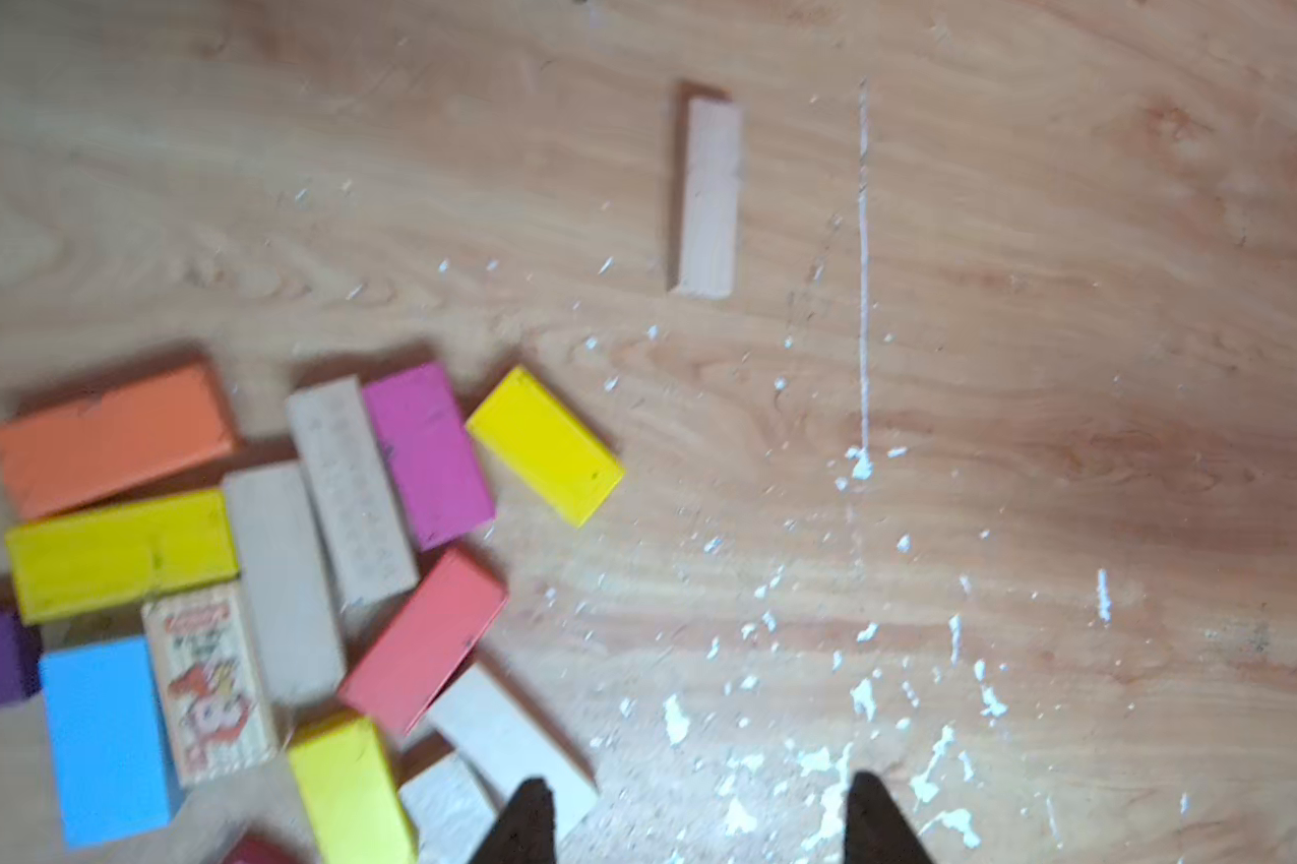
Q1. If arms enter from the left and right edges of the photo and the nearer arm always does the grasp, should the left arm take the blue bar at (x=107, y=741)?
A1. Yes.

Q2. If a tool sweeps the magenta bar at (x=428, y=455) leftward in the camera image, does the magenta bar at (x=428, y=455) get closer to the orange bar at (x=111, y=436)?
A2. Yes.

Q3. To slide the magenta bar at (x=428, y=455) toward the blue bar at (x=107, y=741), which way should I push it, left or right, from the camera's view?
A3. Left.

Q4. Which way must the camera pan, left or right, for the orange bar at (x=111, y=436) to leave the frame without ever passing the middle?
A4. Right.

